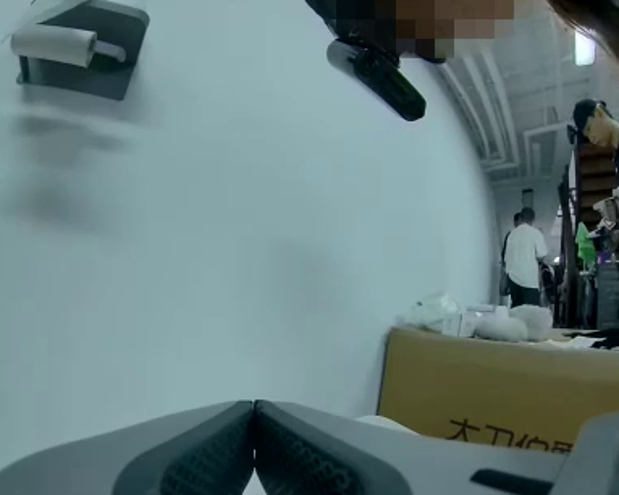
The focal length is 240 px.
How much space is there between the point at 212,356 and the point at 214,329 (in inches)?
1.85

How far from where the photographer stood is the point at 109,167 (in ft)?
0.912

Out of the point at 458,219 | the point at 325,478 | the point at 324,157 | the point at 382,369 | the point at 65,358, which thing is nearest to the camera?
the point at 325,478

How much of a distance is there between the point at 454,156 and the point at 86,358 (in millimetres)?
2116

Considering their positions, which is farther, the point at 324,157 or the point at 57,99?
the point at 324,157

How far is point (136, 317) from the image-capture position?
27.8 centimetres

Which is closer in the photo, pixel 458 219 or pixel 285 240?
pixel 285 240

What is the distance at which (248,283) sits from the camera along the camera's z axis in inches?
16.37

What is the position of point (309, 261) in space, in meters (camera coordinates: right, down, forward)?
(0.001, 0.029, 0.528)

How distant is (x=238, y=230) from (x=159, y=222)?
0.448ft

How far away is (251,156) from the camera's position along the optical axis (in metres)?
0.457

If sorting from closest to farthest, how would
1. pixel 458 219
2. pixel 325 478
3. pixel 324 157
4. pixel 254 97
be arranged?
pixel 325 478 < pixel 254 97 < pixel 324 157 < pixel 458 219

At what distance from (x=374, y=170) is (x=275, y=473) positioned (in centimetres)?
80.2

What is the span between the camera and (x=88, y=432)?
0.630 ft

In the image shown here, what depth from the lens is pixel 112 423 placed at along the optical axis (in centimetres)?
22.0

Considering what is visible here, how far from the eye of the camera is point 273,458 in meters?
0.077

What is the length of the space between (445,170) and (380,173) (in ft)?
2.755

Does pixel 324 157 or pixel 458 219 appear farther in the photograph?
pixel 458 219

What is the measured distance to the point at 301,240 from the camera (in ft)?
1.700

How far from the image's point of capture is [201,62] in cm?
40.8

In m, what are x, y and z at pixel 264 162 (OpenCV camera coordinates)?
(-0.086, -0.171, 0.477)

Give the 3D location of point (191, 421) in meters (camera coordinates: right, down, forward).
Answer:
(-0.042, 0.066, 0.070)

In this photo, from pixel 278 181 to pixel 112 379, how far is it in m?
0.458
